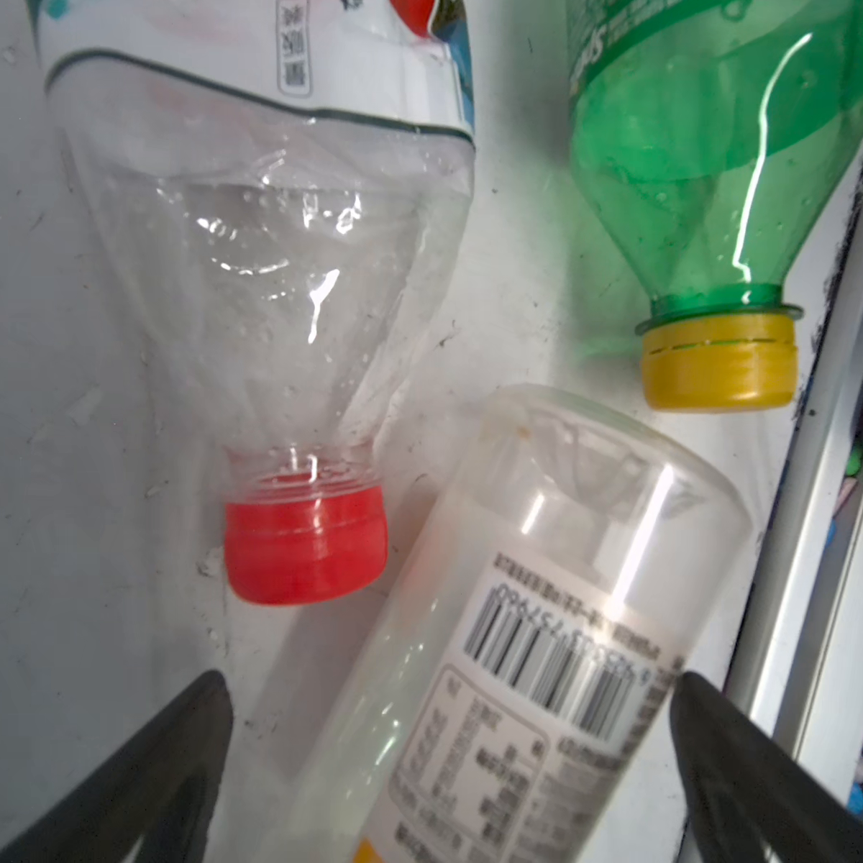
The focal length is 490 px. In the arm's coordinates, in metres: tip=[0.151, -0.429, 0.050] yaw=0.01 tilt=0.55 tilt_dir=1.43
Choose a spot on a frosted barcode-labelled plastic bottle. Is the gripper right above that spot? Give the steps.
Frosted barcode-labelled plastic bottle: at (531, 597)
Spot straight below the gripper: (451, 705)
Gap right in the image ≈ 0.010 m
Gap up in the image ≈ 0.024 m
Image right, in the arm's axes = (cos(yaw), sin(yaw)) = (cos(0.01), sin(0.01)) = (1.000, 0.010)
Image up, in the arm's axes = (-sin(yaw), cos(yaw)) = (-0.010, 1.000)
Move = gap right * image right + gap up * image up = 0.010 * (1.000, 0.010) + 0.024 * (-0.010, 1.000) = (0.010, 0.024) m
Target = tip + move = (0.151, -0.429) + (0.010, 0.024) = (0.161, -0.405) m
Length of the move = sqrt(0.010^2 + 0.024^2) = 0.026 m
Lined up (within 0.02 m)? 0.026 >= 0.02, so no
